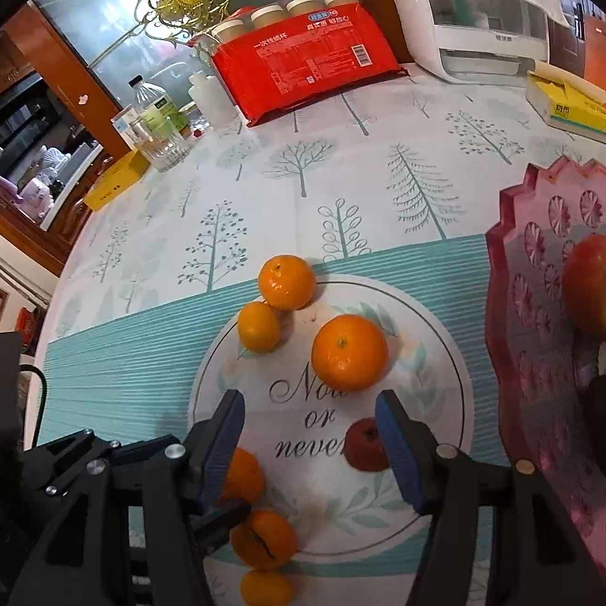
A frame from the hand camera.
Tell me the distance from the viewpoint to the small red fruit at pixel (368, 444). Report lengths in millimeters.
136 millimeters
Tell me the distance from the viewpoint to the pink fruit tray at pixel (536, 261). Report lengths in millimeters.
129 millimeters
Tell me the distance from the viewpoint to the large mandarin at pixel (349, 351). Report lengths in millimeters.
153 millimeters
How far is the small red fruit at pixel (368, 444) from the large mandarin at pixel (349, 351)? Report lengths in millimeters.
51 millimeters
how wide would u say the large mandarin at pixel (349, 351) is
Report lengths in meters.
0.046 meters
